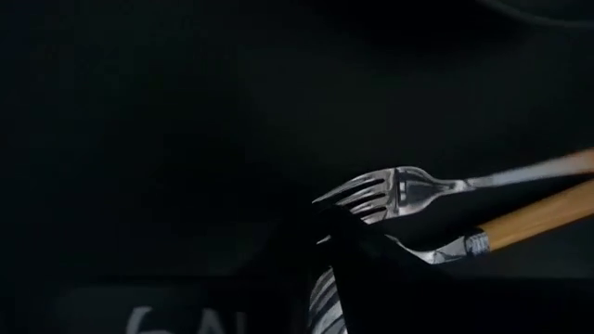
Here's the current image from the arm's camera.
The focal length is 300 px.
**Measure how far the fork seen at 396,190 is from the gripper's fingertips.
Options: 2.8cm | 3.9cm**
3.9cm

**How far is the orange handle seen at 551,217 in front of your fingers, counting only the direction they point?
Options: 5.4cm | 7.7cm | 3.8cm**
3.8cm

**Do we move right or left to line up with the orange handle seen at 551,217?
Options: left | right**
right

